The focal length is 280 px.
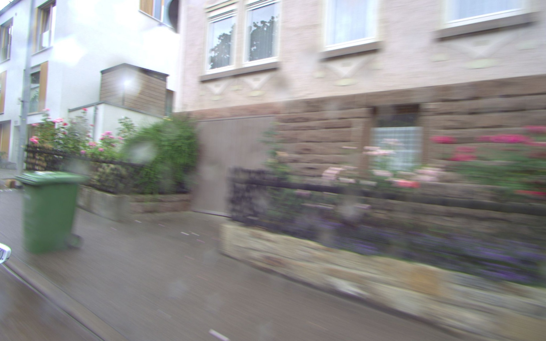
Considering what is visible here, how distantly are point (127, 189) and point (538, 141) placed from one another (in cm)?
682

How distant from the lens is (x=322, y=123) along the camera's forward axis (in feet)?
17.9

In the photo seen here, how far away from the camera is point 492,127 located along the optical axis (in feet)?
13.7

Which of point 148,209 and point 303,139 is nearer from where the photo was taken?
point 303,139

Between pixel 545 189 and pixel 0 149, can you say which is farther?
pixel 0 149

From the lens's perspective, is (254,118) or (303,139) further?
(254,118)

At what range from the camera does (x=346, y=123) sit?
526 centimetres

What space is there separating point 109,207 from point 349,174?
4853 mm

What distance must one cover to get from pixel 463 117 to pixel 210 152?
207 inches

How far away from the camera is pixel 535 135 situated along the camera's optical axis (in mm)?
3291

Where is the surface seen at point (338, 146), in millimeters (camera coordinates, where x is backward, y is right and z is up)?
(-5306, 1211, 580)

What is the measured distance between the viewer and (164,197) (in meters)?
6.66

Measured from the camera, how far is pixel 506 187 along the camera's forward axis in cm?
308

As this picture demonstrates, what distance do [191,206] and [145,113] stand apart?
6.50 m

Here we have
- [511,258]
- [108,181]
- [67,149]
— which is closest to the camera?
[511,258]

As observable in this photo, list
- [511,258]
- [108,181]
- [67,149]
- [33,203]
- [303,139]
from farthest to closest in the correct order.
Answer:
[67,149] → [108,181] → [303,139] → [33,203] → [511,258]

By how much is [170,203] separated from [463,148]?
19.6 feet

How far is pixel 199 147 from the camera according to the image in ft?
23.5

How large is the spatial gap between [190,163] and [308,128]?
317cm

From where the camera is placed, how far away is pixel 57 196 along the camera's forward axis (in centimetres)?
391

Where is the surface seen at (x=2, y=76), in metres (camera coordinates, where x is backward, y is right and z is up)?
(-16.14, -15.64, 5.66)

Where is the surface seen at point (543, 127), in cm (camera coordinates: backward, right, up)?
(-391, 376, 68)

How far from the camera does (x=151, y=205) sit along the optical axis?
6.39m
